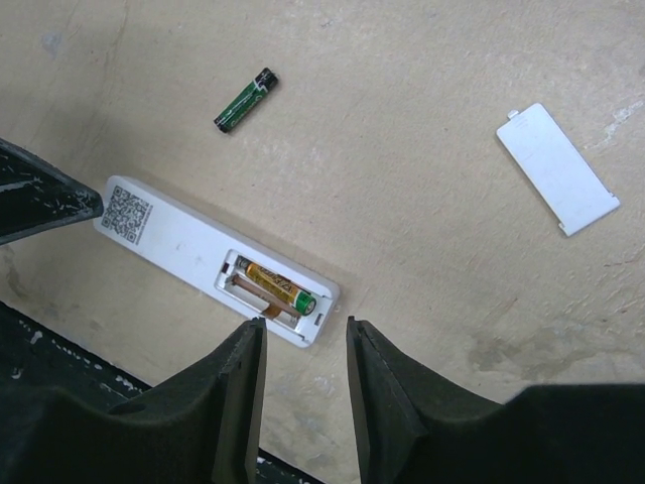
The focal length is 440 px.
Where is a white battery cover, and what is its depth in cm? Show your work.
Pixel: (557, 168)
Endpoints: (519, 113), (594, 221)
Size in the image = √((594 - 519)² + (221 - 113)²) = 131 px
Physical size ≈ 6.1 cm
Distance from the camera = focal length × physical size / size in the image = 440 × 6.1 / 131 = 20.5 cm
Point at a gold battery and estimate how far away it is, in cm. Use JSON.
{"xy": [277, 287], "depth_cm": 22.6}
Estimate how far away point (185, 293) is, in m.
0.27
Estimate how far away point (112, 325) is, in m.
0.28
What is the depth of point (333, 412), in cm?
24.3
